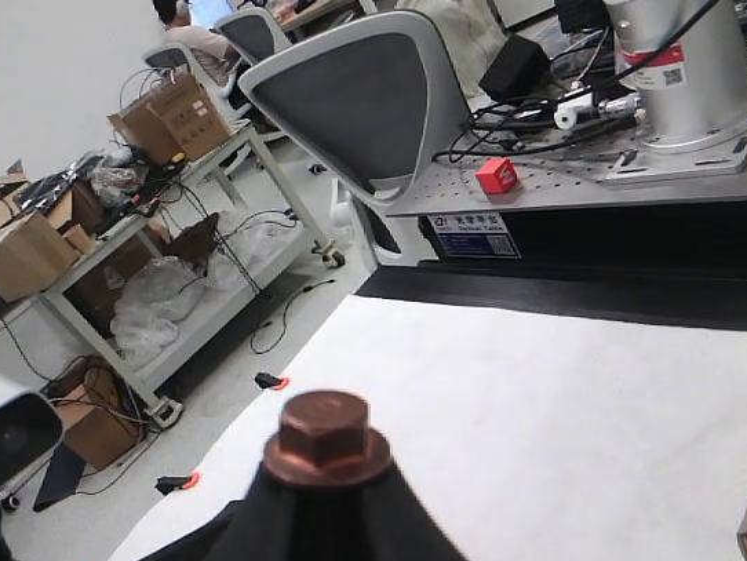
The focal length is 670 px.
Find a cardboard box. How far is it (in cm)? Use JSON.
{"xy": [99, 434], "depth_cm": 233.3}
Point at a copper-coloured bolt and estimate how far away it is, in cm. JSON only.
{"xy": [325, 447], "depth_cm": 10.1}
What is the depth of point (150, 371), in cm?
239.2
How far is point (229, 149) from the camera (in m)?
2.530
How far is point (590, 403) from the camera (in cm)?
54.3
